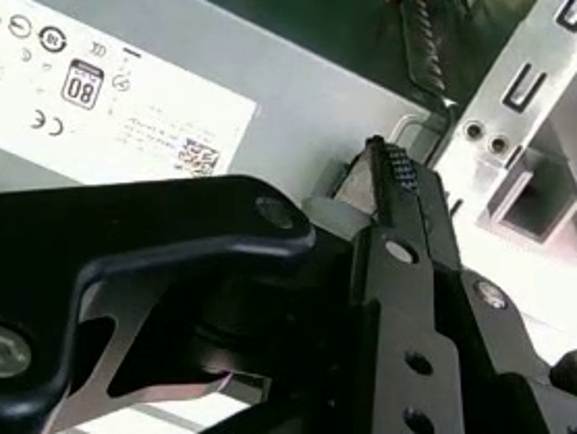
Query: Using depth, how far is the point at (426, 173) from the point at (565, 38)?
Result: 5.3 centimetres
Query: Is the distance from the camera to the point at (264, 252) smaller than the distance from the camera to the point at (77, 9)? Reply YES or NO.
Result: YES
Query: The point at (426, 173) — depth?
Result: 15.8 centimetres
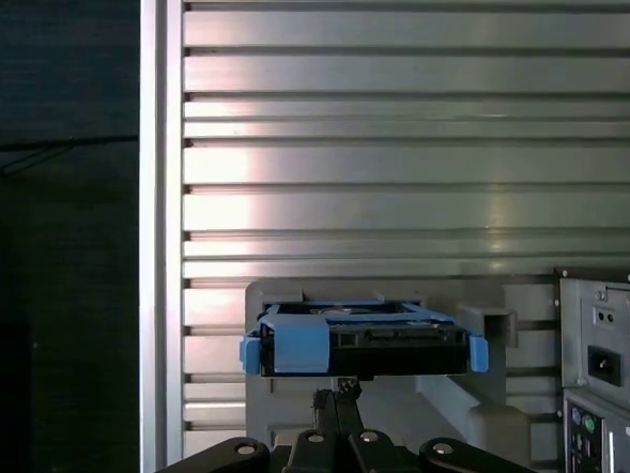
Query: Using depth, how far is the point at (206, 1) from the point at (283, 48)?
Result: 7.9 centimetres
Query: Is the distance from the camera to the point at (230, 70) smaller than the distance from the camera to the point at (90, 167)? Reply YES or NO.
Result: YES
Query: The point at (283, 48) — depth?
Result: 36.5 centimetres
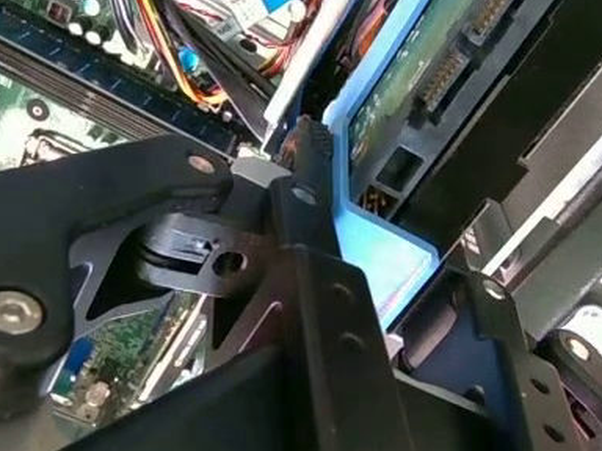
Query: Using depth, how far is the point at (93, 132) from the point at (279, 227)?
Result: 25.6 centimetres
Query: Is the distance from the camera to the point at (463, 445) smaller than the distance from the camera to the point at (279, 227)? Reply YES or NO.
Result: YES
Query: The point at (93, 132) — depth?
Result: 33.4 centimetres
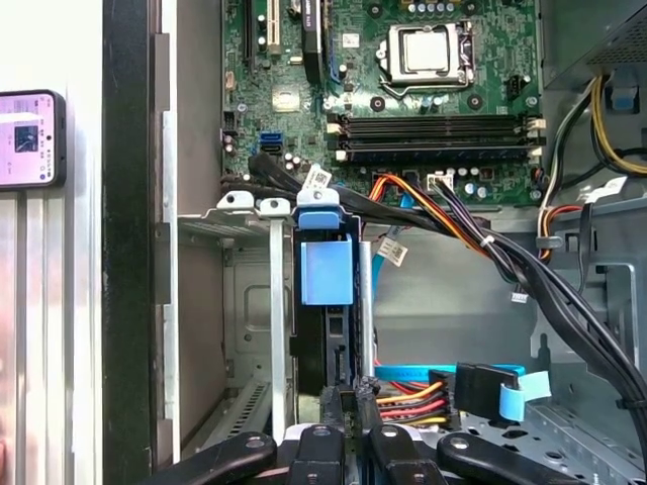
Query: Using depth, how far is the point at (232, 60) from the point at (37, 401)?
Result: 31.8 centimetres
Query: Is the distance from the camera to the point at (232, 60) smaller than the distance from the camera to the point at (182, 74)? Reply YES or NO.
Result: NO
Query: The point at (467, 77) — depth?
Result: 30.5 centimetres
